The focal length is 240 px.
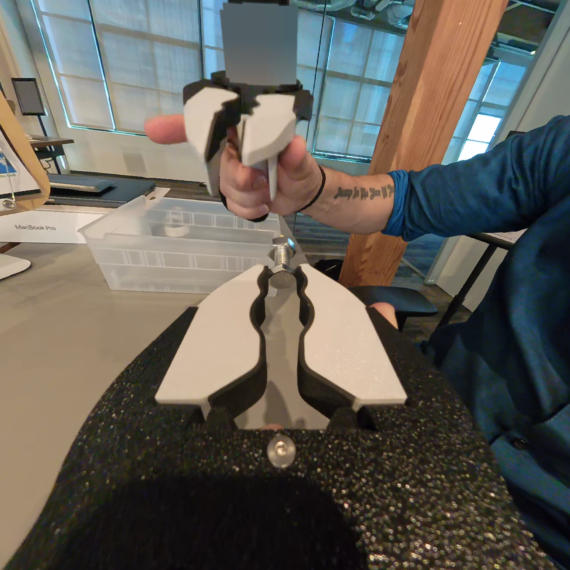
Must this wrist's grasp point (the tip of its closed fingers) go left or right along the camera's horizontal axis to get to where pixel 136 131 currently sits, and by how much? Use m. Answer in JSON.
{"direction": "left", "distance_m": 2.625}

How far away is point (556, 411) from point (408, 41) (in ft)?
3.282

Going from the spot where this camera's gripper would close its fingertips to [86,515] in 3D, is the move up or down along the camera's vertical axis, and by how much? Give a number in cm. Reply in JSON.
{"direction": "down", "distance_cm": 4.9}

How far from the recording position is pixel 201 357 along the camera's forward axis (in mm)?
73

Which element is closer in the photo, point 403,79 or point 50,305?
point 50,305

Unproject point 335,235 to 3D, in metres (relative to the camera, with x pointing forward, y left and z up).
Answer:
(3.153, -0.667, 0.652)

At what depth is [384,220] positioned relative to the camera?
1.393 feet

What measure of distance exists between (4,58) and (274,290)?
565.0 cm

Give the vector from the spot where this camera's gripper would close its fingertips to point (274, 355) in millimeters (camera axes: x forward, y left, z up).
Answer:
(163, 13, -100)

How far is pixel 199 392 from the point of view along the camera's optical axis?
64mm

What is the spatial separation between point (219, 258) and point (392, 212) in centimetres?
30.3

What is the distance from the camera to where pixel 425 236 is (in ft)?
11.528

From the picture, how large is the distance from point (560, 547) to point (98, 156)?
19.631 ft

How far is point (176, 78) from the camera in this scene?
394.8cm

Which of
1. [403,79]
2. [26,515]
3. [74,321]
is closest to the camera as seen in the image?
[26,515]

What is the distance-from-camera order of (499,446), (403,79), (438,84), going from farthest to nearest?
(403,79) → (438,84) → (499,446)

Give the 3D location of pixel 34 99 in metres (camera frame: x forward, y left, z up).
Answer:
(2.372, 2.486, 1.836)

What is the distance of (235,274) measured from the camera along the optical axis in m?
0.379

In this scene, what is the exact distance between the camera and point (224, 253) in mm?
351

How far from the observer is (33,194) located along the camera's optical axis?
368mm

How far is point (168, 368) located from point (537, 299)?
15.70 inches

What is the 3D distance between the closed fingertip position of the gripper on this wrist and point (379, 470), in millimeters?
109

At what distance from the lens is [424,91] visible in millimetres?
690

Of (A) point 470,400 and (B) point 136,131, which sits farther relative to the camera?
(B) point 136,131

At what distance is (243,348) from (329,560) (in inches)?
1.95

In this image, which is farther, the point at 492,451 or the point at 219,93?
the point at 492,451

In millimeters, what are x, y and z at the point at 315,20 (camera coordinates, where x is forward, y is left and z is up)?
(3736, -480, 4135)
